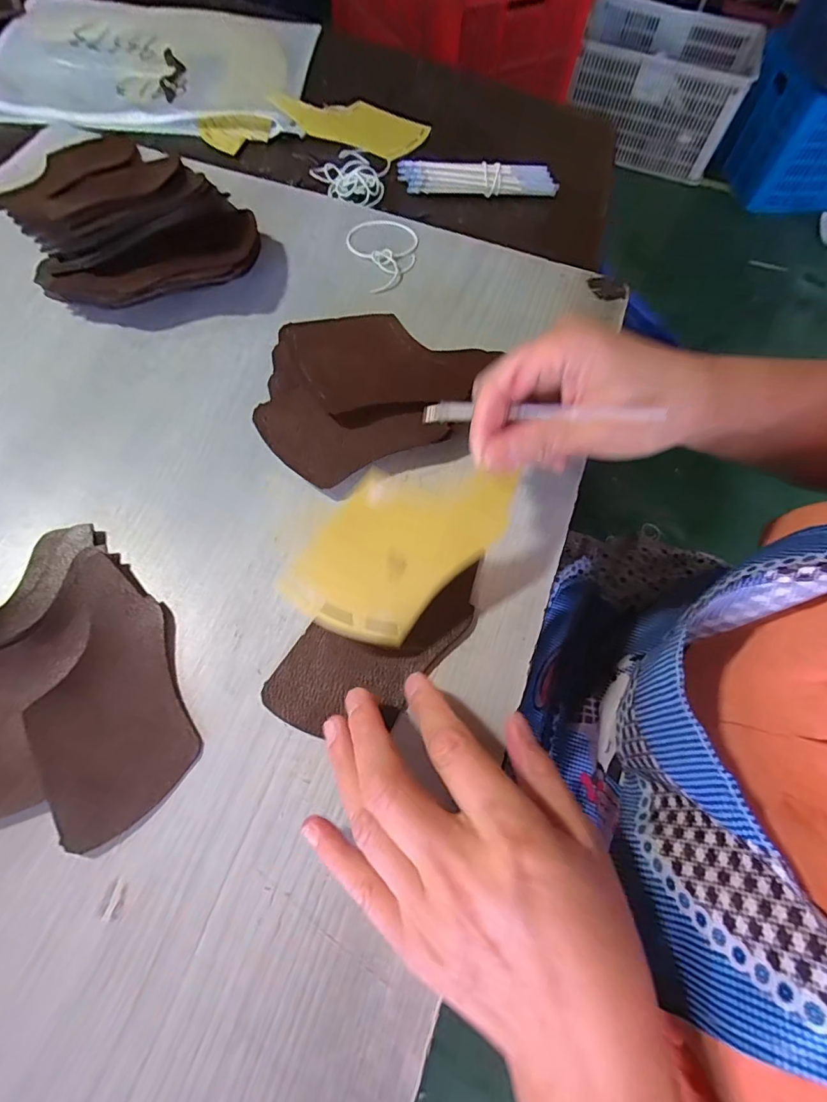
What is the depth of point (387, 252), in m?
0.396
